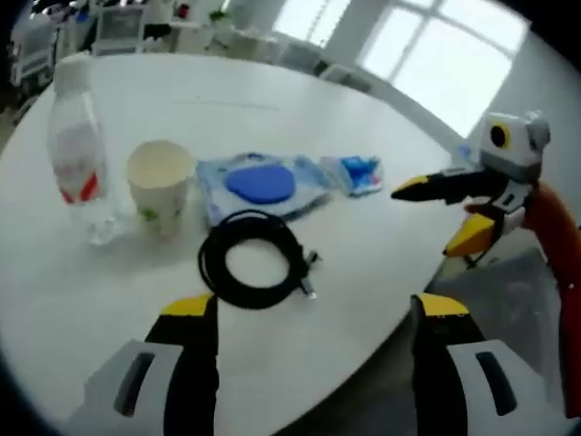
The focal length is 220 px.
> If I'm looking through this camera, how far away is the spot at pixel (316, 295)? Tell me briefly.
Roughly 23.5 cm from the viewpoint.
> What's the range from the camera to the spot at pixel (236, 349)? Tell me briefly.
16.8 cm.
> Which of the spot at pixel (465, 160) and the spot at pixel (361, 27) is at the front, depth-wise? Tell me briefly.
the spot at pixel (465, 160)
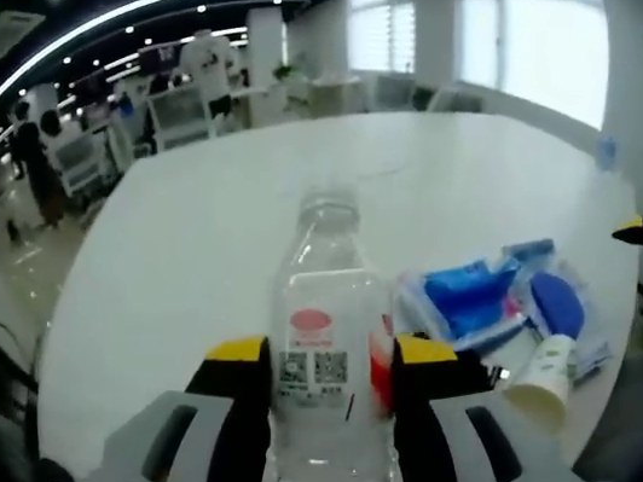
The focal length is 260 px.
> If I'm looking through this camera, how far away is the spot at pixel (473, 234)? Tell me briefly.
Roughly 34.4 cm from the viewpoint.
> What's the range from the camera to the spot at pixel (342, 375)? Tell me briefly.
8.1 cm.
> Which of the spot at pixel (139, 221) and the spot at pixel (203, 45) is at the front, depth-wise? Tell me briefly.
the spot at pixel (139, 221)
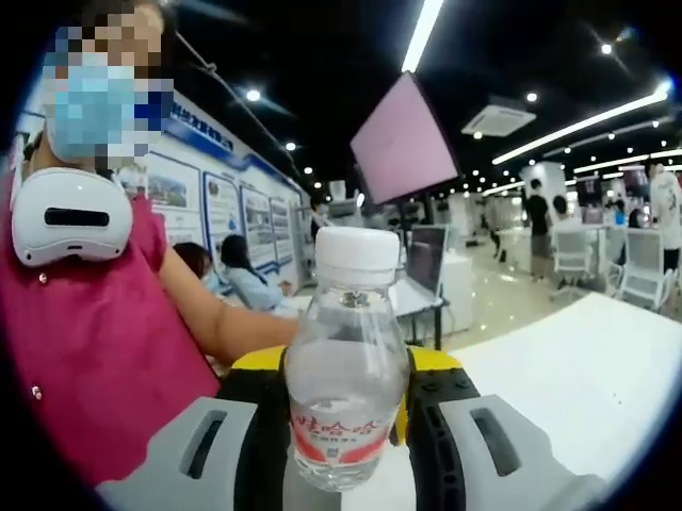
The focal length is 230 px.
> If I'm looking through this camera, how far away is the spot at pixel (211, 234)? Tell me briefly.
Roughly 182.9 cm from the viewpoint.
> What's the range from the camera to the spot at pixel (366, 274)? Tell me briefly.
8.2 cm.
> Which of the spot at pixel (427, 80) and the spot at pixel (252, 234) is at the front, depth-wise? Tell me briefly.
the spot at pixel (427, 80)
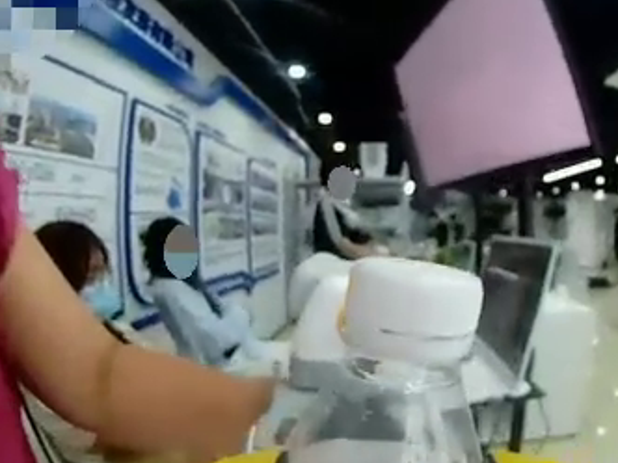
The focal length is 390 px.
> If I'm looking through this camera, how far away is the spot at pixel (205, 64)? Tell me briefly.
Roughly 272.9 cm from the viewpoint.
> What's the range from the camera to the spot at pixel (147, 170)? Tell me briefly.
208.1 cm.
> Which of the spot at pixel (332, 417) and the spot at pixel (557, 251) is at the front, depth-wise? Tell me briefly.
the spot at pixel (332, 417)
